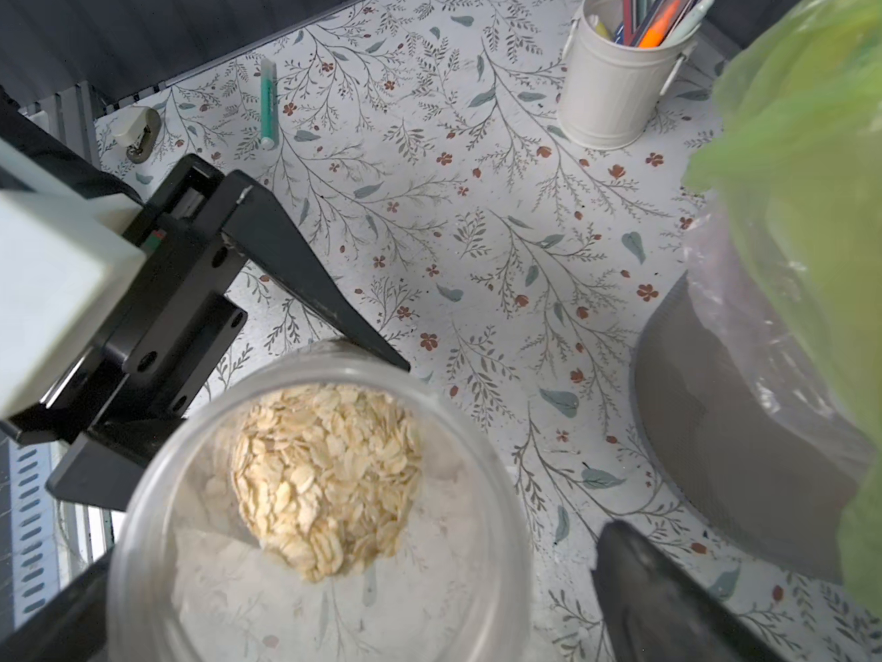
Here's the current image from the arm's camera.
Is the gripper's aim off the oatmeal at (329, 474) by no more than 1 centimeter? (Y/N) N.
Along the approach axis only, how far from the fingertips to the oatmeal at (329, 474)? Approximately 2.9 centimeters.
